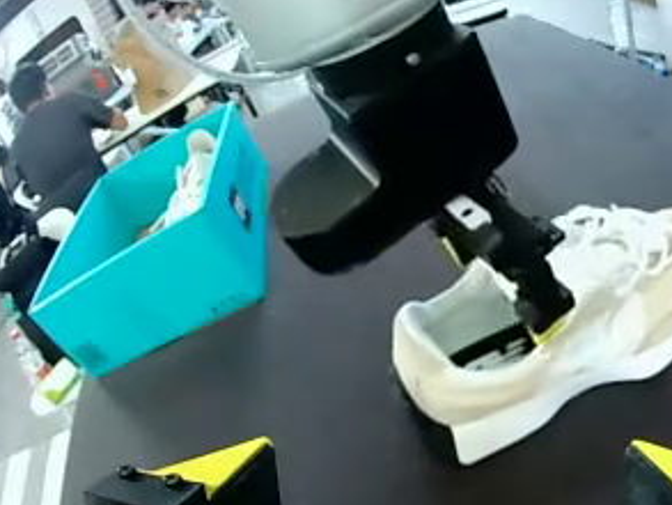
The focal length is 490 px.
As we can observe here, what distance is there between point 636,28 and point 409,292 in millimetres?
2120

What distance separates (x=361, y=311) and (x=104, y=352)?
0.365 m

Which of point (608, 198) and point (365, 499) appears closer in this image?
point (365, 499)

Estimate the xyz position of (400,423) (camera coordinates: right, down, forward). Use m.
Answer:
(0.048, 0.138, 0.373)

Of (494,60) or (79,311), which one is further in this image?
(494,60)

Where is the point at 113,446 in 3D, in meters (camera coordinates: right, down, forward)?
(-0.277, 0.220, 0.503)

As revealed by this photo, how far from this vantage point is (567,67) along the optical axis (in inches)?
28.03

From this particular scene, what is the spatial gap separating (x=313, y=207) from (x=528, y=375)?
0.569 feet

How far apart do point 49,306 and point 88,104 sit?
63.58 inches

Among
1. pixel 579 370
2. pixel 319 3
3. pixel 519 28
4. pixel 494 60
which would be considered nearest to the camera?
pixel 319 3

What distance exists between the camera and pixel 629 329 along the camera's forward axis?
0.278 meters

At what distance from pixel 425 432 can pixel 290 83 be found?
253.0 cm

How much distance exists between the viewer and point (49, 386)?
1252 millimetres

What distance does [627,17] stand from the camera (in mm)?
1645

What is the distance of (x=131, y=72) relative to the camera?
1.928 meters

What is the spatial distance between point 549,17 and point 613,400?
140.27 inches

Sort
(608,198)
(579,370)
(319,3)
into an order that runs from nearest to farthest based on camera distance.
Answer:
1. (319,3)
2. (579,370)
3. (608,198)

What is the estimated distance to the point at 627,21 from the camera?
165.4cm

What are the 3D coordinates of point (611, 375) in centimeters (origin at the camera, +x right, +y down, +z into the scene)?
(19.2, 8.9, 29.6)

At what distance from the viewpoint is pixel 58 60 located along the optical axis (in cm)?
456.2

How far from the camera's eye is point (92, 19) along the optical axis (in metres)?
5.067

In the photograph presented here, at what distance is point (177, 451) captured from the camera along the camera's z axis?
0.457 m

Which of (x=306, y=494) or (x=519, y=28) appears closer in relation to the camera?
(x=306, y=494)
